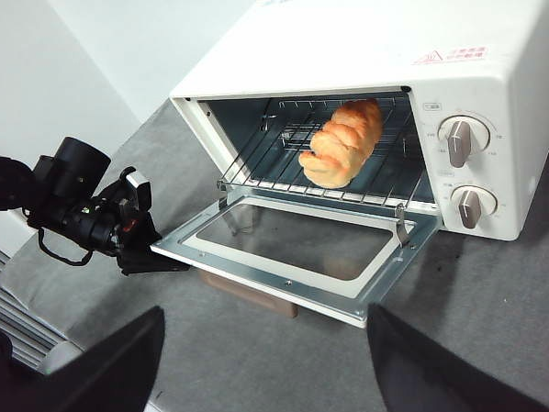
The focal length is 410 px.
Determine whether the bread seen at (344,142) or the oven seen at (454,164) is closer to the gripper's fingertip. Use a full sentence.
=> From the fingertips, the nearer of the bread seen at (344,142) and the oven seen at (454,164) is the oven.
